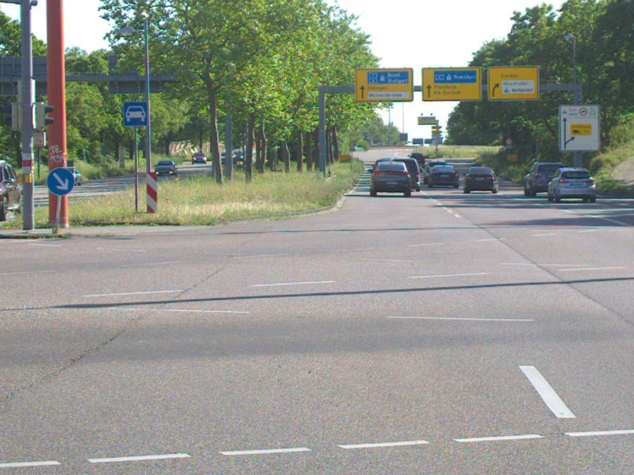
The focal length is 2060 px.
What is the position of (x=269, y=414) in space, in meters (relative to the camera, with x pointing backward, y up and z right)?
(-12.80, -1.09, -0.29)

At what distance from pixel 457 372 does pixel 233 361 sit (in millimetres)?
1839

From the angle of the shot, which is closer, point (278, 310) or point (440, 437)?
point (440, 437)

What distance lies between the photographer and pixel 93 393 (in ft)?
45.4

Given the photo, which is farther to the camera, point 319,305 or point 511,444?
point 319,305

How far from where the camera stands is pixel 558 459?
35.8ft

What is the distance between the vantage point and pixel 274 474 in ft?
34.4

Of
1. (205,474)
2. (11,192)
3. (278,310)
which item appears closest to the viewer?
(205,474)

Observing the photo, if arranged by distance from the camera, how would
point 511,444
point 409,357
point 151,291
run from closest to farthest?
point 511,444
point 409,357
point 151,291

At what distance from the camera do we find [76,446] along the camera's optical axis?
1150cm

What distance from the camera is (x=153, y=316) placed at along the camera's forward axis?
807 inches

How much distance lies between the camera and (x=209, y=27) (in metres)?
78.6

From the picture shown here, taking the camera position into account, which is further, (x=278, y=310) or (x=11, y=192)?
(x=11, y=192)

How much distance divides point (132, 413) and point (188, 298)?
10.4 m

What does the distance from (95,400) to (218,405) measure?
0.94m

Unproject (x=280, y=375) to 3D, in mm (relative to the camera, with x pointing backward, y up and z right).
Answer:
(-15035, -999, -267)

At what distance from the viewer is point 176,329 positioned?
1887 centimetres

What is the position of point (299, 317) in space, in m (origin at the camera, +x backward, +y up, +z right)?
(-20.33, -0.78, -0.17)

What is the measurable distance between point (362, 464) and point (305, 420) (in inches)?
68.1

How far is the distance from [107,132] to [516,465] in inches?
1308

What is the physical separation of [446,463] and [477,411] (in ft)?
7.08

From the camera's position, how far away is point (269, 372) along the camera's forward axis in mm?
15168

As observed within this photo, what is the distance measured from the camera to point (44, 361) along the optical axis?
16093mm
